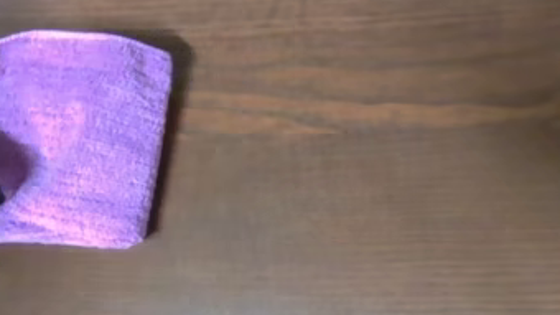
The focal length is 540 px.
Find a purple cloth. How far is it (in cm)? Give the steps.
Pixel: (53, 103)
Edges: (44, 243), (53, 32)
Apparent span = √((53 - 44)² + (243 - 32)²) = 211 px
Actual span ≈ 14.2 cm
Depth = focal length · actual span / apparent span = 540 · 14.2 / 211 = 36.3 cm
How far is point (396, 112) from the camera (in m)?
0.365
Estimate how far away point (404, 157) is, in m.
0.358
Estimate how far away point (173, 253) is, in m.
0.364
